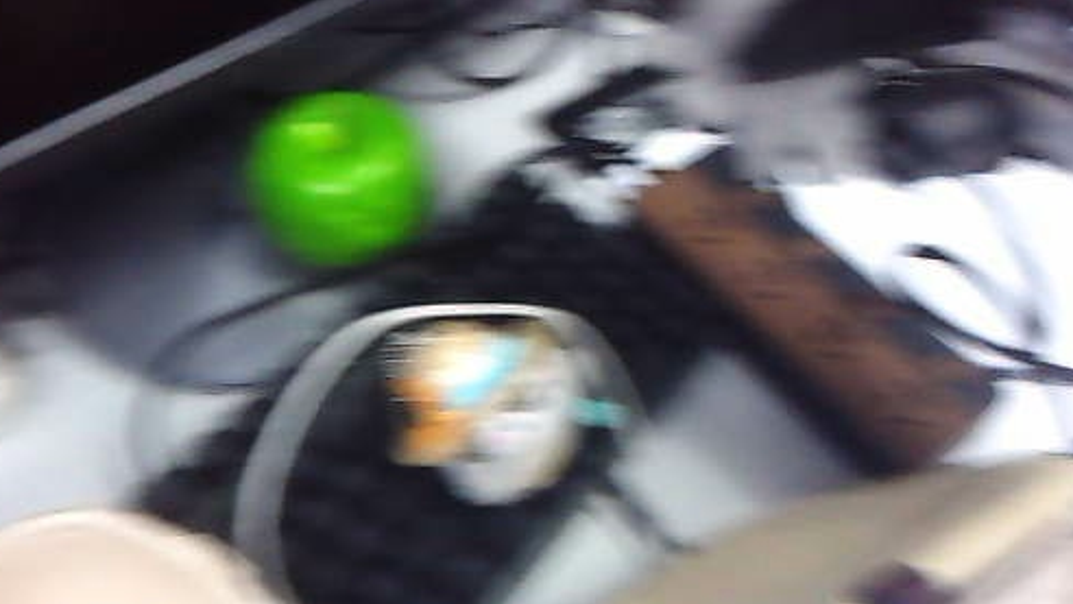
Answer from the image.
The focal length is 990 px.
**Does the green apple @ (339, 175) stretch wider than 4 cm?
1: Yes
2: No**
1

